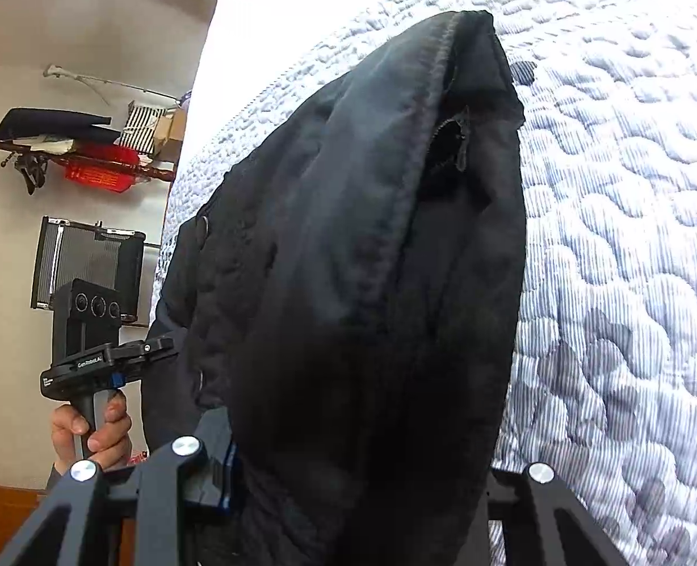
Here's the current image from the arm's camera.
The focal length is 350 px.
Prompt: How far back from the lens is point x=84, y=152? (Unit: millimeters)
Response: approx. 1472 millimeters

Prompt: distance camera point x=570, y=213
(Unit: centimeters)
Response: approx. 15.0 centimeters

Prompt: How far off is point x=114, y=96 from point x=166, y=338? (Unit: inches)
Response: approx. 97.9 inches

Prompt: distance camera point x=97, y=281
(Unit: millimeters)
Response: approx. 1480 millimeters

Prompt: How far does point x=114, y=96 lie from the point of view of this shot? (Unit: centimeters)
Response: approx. 176.9 centimeters

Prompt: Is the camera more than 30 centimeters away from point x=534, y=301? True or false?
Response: false

